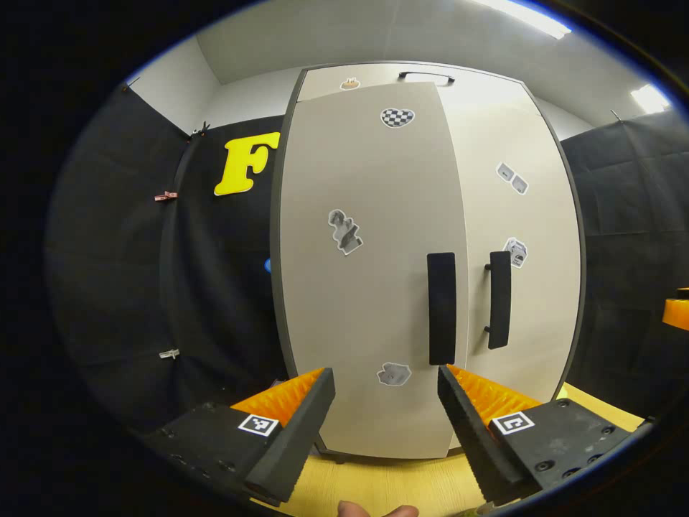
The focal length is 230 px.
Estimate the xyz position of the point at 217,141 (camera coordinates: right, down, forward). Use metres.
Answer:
(-0.665, -0.646, 0.869)

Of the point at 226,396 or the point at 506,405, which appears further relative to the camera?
the point at 226,396

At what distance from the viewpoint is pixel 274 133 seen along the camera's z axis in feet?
3.03

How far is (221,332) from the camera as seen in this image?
2.548 ft

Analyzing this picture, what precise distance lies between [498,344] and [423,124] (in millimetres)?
347

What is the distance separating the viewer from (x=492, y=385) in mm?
90

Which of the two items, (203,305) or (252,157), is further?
(252,157)

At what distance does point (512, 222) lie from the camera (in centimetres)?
25.6

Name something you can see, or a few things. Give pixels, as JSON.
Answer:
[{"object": "cabinet", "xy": [371, 287]}]

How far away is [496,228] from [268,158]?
38.40 inches

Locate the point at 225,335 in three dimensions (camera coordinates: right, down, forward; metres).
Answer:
(-0.485, 0.335, 0.779)

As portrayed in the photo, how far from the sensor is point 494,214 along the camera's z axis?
25.8cm

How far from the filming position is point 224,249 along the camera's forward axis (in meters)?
0.83

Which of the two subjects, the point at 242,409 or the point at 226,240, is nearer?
the point at 242,409

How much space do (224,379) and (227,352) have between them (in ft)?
0.49

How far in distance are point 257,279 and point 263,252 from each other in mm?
121

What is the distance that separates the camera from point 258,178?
89.2 cm

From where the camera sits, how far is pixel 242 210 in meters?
0.87
